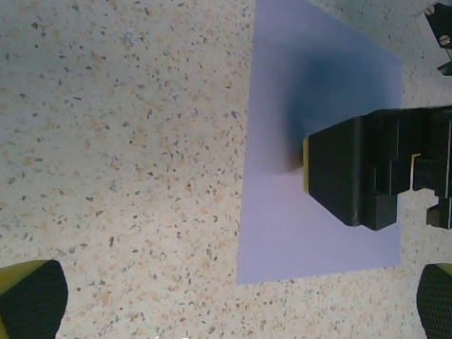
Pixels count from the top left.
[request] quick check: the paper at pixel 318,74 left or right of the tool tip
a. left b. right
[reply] b
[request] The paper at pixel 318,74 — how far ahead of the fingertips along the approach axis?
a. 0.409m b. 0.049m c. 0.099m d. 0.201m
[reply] d
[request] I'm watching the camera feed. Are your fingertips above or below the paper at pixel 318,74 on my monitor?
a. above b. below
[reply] b
